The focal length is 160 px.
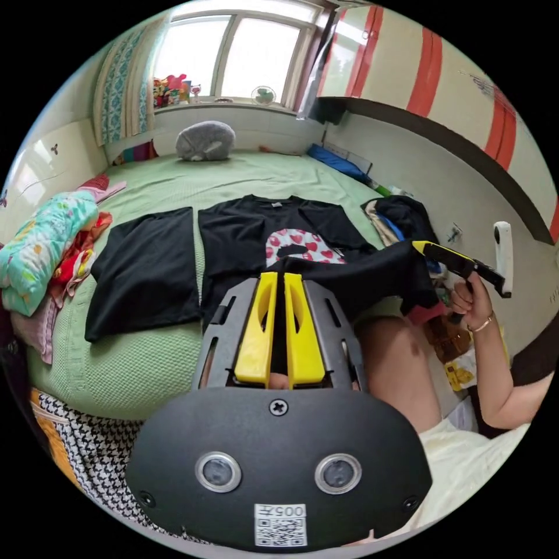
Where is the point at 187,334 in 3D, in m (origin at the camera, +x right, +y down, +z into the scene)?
(-0.199, 0.107, 0.294)

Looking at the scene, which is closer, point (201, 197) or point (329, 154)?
point (201, 197)

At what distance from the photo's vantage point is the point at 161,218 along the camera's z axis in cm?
43.5

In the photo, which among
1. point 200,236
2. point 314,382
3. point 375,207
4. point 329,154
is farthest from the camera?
point 329,154

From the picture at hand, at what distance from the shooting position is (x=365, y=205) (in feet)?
2.364

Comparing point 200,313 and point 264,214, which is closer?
point 200,313

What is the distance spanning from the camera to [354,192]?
965mm

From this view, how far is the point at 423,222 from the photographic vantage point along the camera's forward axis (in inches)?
20.47

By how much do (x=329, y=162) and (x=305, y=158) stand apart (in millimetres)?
262

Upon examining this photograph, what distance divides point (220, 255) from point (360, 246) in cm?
46.3

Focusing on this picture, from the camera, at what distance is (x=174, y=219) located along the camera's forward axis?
441 millimetres

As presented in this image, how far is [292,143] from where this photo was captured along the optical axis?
1.469 meters

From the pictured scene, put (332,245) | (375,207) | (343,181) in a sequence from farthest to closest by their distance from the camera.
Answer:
(343,181)
(375,207)
(332,245)

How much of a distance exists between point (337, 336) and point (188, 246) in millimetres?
433

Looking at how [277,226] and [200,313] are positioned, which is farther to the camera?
[277,226]

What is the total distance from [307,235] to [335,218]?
180 mm

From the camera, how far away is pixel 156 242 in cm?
36.7

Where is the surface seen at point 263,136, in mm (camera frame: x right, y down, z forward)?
(-211, -1544, 1309)

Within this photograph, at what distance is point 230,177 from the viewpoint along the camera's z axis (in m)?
0.767

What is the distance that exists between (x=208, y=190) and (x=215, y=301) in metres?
0.564

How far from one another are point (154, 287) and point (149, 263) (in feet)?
0.260

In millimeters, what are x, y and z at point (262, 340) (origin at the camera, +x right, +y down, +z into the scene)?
(-10, 28, 75)

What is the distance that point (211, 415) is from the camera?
0.137 ft
